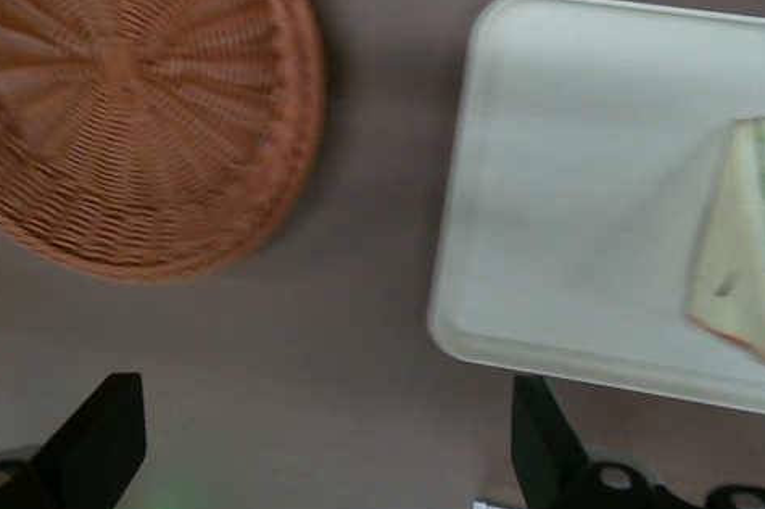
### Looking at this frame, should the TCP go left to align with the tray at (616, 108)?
no

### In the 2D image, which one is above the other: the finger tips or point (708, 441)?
the finger tips

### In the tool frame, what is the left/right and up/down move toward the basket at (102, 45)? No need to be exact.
17 centimeters to the left, then 10 centimeters up

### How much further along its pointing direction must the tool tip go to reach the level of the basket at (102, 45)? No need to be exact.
around 28 centimeters

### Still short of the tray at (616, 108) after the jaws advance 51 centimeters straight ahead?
no

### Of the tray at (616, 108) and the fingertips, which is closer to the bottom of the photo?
the fingertips

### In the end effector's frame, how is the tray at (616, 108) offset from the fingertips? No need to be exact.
16 centimeters to the right, then 6 centimeters up, then 24 centimeters forward

